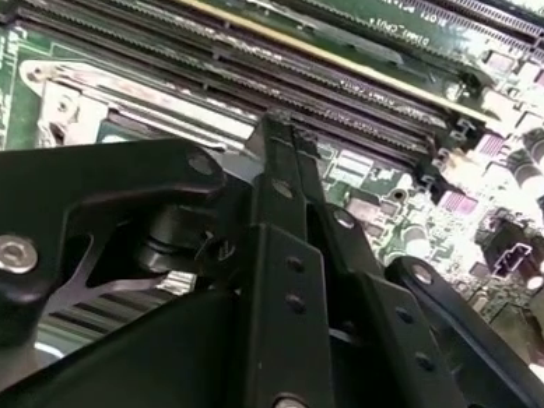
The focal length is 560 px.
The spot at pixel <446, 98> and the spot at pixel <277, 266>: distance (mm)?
72
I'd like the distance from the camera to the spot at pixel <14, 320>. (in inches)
2.7
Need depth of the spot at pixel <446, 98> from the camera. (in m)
0.136
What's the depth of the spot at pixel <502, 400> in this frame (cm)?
9.7
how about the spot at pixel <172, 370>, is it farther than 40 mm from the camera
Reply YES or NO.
YES
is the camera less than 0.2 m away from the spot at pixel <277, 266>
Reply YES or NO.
YES
